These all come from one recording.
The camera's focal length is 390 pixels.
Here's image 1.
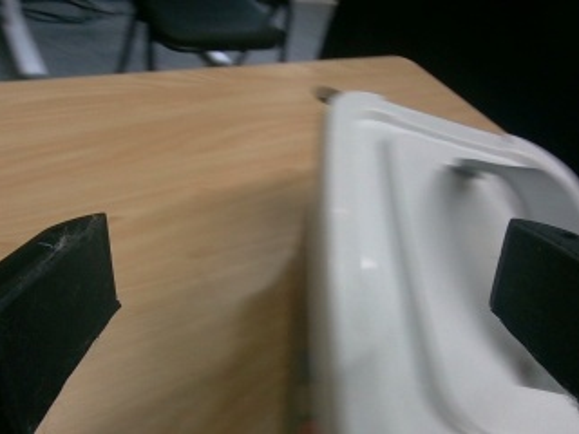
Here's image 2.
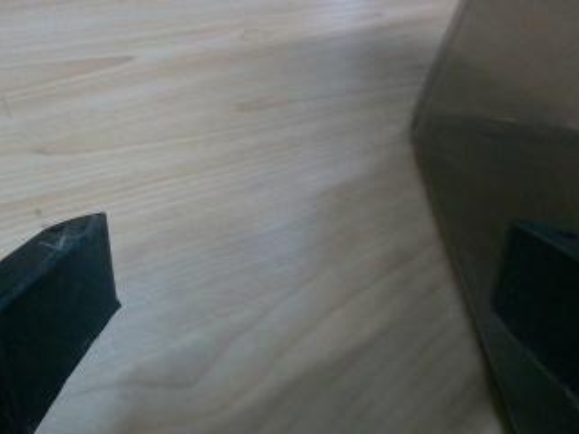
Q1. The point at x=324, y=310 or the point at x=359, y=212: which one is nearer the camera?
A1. The point at x=324, y=310 is the nearer one.

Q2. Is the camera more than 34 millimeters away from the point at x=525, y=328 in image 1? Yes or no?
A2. Yes

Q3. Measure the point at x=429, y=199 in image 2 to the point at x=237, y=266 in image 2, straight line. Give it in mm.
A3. Straight line: 95 millimeters.

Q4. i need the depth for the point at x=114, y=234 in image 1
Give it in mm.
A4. Somewhere near 286 millimeters.

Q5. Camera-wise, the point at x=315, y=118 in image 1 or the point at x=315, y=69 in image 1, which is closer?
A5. That would be the point at x=315, y=118 in image 1.

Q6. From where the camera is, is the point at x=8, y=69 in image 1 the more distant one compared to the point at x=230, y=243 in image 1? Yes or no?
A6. Yes

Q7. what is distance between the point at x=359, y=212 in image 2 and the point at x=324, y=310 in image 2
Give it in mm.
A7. Around 49 millimeters.

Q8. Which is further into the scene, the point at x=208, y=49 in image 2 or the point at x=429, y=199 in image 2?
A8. It's the point at x=208, y=49 in image 2.

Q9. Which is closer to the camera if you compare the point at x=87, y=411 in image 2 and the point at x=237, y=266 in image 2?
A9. The point at x=87, y=411 in image 2 is closer.

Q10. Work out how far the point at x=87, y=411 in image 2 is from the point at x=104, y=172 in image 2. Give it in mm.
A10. Best guess: 89 millimeters.

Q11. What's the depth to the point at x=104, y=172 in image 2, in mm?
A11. That's 154 millimeters.

